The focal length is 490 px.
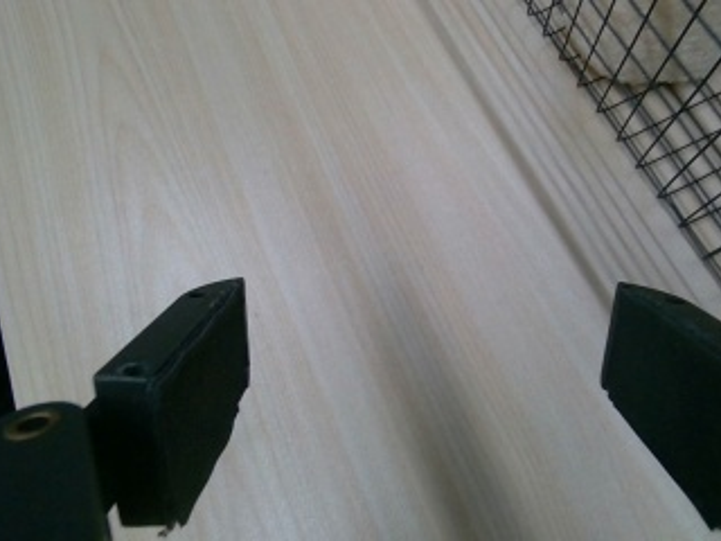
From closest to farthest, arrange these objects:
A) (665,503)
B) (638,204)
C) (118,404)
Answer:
(118,404) < (665,503) < (638,204)

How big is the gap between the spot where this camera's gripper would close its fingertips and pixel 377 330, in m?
0.06

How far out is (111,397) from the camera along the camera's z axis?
6.5 centimetres

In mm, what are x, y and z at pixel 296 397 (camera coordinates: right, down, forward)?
(-22, 44, 170)

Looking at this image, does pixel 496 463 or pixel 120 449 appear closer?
pixel 120 449

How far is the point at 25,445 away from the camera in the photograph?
5.9cm

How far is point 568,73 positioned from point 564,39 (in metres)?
0.02

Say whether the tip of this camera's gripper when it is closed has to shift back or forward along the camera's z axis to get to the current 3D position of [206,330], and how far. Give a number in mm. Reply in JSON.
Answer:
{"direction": "back", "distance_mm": 33}

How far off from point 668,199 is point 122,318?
0.20 m

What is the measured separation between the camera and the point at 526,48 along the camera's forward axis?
0.20 meters

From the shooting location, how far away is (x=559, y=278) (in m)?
0.17

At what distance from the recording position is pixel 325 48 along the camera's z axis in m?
0.21

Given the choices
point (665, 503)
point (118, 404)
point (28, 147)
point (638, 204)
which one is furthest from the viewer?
point (28, 147)

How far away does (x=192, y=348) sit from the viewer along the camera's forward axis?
2.90 inches

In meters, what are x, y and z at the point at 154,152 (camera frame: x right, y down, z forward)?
(-0.086, -0.049, 0.207)

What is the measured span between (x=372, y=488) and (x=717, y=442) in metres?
0.11

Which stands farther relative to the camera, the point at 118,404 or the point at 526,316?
the point at 526,316

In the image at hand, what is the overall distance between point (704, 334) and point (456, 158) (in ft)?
0.42

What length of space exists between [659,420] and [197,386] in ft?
0.25

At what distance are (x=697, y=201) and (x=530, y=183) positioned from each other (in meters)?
0.06

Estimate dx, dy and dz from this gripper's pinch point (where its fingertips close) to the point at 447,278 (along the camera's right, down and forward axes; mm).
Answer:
(18, -4, 62)

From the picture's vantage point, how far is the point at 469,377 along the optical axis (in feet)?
0.54

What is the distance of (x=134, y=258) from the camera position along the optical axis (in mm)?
194

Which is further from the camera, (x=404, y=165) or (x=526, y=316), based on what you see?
(x=404, y=165)

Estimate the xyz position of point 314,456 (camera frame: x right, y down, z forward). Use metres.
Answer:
(-0.015, 0.062, 0.164)

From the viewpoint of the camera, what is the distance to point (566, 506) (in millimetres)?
149

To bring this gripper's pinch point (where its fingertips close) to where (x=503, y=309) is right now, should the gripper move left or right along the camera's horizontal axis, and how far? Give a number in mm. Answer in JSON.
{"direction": "right", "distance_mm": 37}
